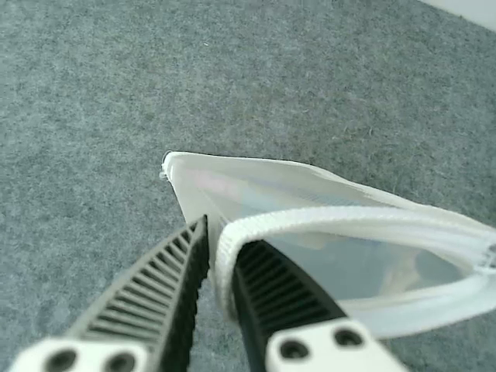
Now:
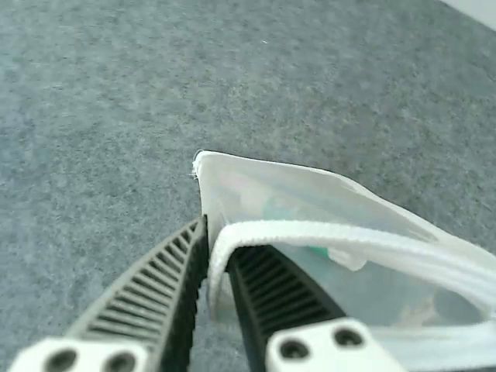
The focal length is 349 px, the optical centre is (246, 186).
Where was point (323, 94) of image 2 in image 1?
[269, 88]
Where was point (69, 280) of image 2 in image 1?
[34, 308]
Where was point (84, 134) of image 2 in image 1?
[33, 159]
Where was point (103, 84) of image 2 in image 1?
[47, 106]
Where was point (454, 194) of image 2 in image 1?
[409, 167]
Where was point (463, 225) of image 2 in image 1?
[420, 195]
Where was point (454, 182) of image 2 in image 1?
[407, 156]
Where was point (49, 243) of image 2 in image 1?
[10, 274]
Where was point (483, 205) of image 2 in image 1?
[438, 174]
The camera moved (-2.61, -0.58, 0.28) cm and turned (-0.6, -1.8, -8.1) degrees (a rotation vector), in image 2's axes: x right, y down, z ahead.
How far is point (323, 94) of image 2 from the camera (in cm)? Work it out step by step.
In image 1: (269, 88)
Lens distortion: small
Without the rotation = (269, 88) rotated by (0.6, 1.8, 8.1) degrees = (294, 89)
Shift in x = 294 - 323 = -29 px
Pixels from centre = 294 - 246 = 48 px
Depth = (focal length × move right - pixels from centre × move ahead) / shift = (349 × (-2.61) - 48 × 0.28) / (-29) = (-910.89 - 13.44) / (-29) = -924.33 / (-29) = 31.9 cm
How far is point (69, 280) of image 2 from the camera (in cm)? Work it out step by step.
In image 1: (34, 308)
Lens distortion: small
Without the rotation = (34, 308) rotated by (0.6, 1.8, 8.1) degrees = (35, 272)
Shift in x = 35 - 69 = -34 px
Pixels from centre = 35 - 246 = -211 px
Depth = (focal length × move right - pixels from centre × move ahead) / shift = (349 × (-2.61) - (-211) × 0.28) / (-34) = (-910.89 - (-59.08)) / (-34) = -851.81 / (-34) = 25.1 cm
